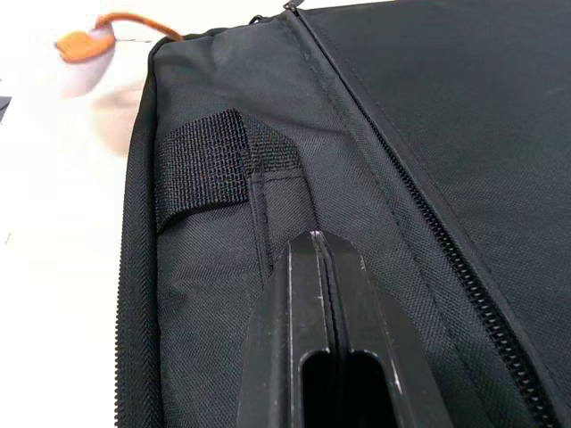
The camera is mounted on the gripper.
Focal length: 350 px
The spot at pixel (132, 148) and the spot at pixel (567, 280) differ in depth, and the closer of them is the spot at pixel (567, 280).
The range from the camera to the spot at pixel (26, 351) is 12.7 cm.
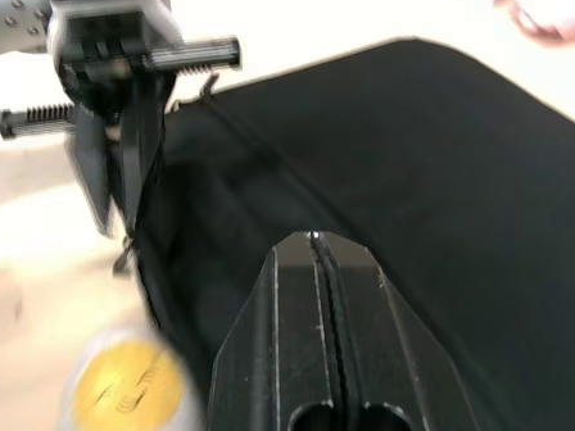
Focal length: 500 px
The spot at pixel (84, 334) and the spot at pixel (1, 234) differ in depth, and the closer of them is the spot at pixel (84, 334).
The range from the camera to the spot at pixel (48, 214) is 32.1 cm.
